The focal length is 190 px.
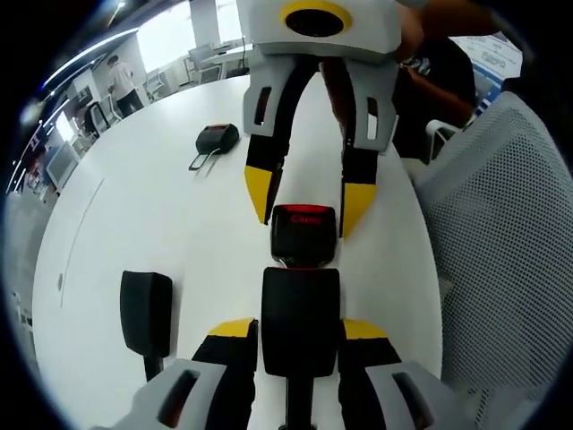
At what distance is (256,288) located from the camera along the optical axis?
0.139 metres

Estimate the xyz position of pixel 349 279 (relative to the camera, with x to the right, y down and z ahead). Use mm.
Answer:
(44, 41, 141)

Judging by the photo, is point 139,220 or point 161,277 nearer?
point 161,277

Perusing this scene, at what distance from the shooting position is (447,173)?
0.157 m

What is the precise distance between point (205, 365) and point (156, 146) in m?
0.354

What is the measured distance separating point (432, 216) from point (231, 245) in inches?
8.57

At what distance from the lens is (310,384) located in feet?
0.268

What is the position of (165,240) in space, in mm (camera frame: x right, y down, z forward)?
(-131, 14, 161)

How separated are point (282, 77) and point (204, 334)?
0.191 metres

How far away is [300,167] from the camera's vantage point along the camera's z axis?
0.658 ft

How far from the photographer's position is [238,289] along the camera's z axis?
0.139 meters

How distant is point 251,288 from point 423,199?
8.37 inches

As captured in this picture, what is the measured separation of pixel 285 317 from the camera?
3.78 inches

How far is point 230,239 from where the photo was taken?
160 millimetres

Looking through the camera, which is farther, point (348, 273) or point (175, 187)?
point (175, 187)

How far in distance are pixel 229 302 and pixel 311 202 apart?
11.3cm

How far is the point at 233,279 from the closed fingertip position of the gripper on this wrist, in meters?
0.061

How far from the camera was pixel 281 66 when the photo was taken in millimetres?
88

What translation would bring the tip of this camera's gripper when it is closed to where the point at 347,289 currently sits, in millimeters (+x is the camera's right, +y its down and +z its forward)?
(38, -10, 22)

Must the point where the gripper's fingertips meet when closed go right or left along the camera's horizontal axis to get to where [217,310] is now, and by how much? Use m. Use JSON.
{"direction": "left", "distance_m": 0.064}

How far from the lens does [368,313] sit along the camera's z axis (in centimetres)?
12.7

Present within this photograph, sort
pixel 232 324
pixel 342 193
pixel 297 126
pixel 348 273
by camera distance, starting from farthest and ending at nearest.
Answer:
pixel 297 126
pixel 348 273
pixel 342 193
pixel 232 324

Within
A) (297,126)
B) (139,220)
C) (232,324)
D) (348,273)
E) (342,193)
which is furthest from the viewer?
(297,126)

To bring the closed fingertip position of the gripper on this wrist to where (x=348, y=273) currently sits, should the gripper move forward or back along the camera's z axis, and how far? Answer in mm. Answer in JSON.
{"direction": "forward", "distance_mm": 28}

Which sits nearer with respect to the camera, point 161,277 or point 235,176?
point 161,277

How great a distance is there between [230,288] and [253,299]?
0.021m

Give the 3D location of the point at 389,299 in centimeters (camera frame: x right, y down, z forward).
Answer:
(7.7, 5.8, 13.1)
